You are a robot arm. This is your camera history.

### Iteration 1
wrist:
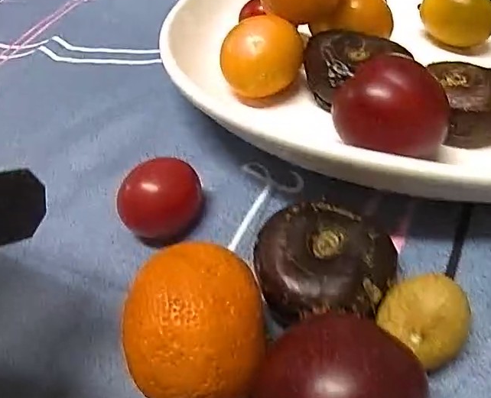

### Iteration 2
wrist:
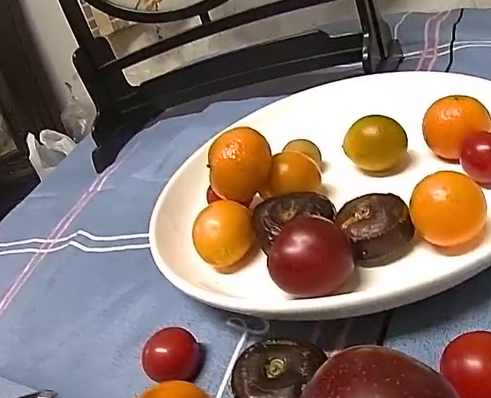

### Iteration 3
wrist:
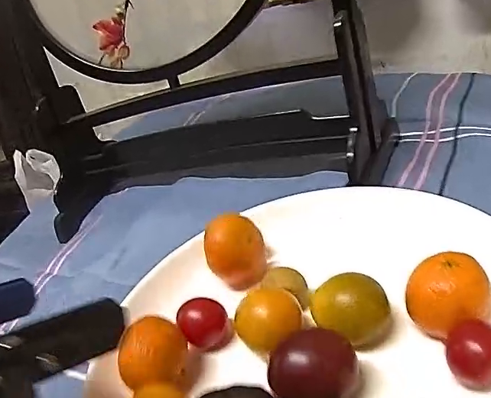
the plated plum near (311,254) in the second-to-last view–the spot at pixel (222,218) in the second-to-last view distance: 7.3 cm
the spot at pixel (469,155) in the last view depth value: 37.2 cm
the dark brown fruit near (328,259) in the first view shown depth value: 13.0 cm
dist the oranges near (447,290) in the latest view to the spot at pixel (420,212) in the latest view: 8.5 cm
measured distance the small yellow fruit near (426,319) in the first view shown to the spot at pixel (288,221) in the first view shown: 5.0 cm
